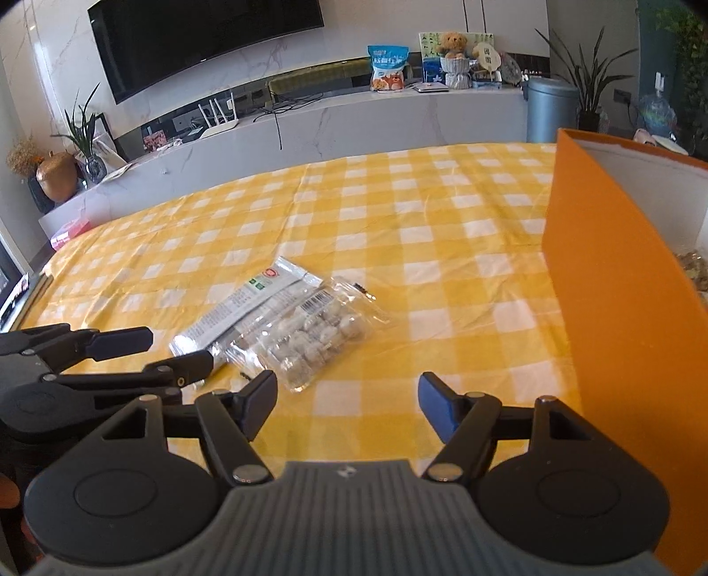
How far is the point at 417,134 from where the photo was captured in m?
1.355

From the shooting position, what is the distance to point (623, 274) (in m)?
0.124

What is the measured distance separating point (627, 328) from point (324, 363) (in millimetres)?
189

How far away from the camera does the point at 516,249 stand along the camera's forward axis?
27.5 cm

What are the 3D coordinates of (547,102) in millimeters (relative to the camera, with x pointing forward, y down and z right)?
(1025, -825, 834)

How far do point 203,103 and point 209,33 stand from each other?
15.89 inches

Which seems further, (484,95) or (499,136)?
(499,136)

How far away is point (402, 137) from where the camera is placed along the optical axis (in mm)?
1370

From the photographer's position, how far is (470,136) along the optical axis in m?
1.339

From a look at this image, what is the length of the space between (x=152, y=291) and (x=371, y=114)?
1300 mm

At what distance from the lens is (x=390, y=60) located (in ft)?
4.199

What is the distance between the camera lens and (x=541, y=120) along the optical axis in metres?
1.109

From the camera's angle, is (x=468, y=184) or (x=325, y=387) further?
(x=468, y=184)

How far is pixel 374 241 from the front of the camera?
1.044ft

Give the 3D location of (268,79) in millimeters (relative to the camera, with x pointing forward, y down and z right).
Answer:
(1382, -1110, -406)

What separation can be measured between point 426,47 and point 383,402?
168.3 cm

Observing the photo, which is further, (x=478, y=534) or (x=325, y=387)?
(x=325, y=387)
